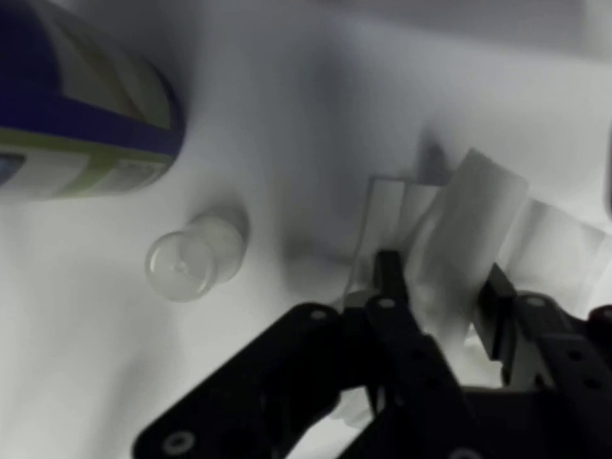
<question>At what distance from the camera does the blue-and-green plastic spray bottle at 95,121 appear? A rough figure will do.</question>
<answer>11 centimeters.</answer>
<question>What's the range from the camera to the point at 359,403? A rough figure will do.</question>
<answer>17 centimeters.</answer>
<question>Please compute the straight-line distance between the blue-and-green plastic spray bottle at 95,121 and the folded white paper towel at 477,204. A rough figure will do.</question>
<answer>11 centimeters.</answer>
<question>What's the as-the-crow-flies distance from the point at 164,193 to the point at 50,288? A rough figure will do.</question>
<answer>6 centimeters.</answer>
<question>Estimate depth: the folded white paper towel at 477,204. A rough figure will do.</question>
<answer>15 centimeters.</answer>
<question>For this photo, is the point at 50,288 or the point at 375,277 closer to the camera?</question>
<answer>The point at 375,277.</answer>
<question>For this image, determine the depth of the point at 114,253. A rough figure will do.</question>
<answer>18 centimeters.</answer>
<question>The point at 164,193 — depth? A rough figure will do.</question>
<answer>18 centimeters.</answer>
